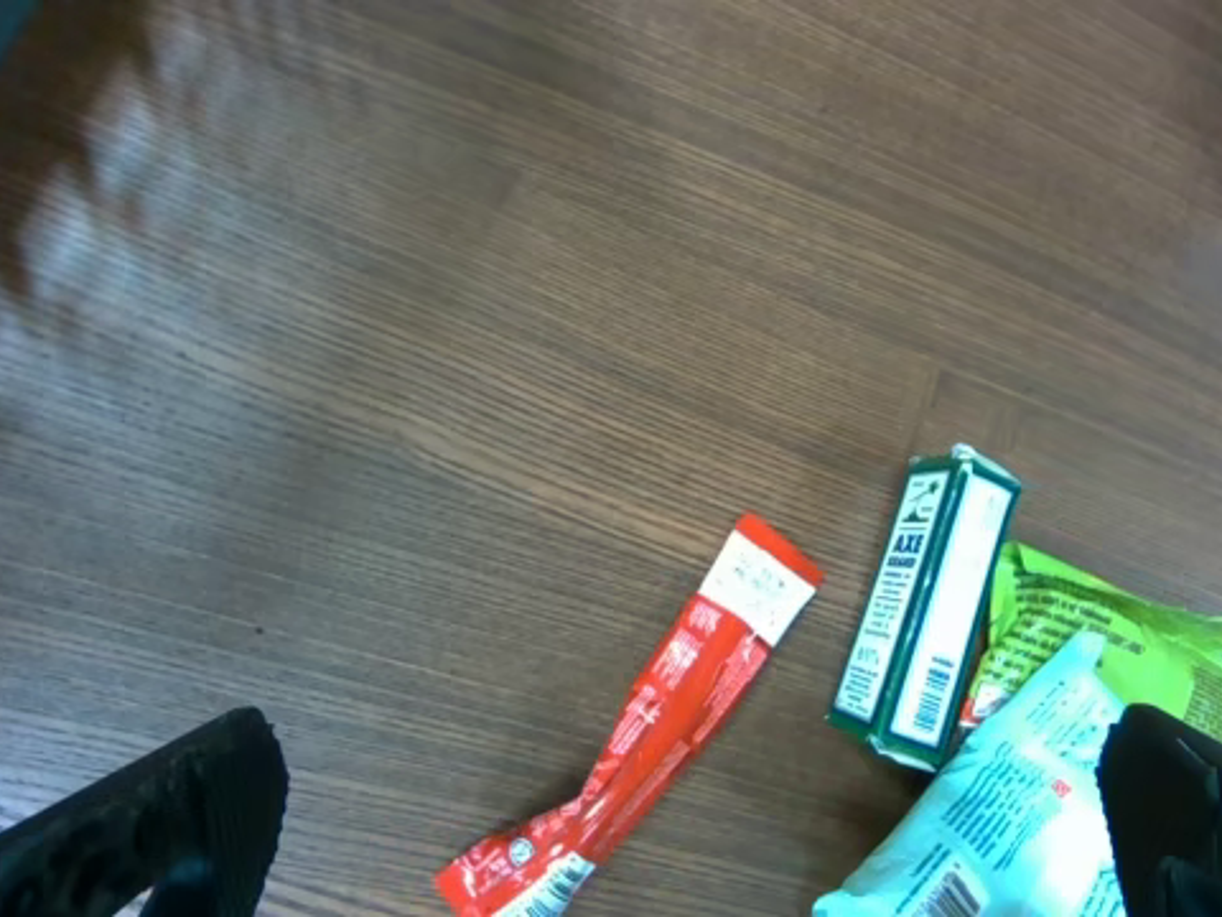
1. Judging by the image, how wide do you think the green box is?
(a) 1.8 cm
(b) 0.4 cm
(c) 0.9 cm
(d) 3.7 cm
d
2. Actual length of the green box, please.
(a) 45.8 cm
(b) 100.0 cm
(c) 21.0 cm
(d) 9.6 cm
d
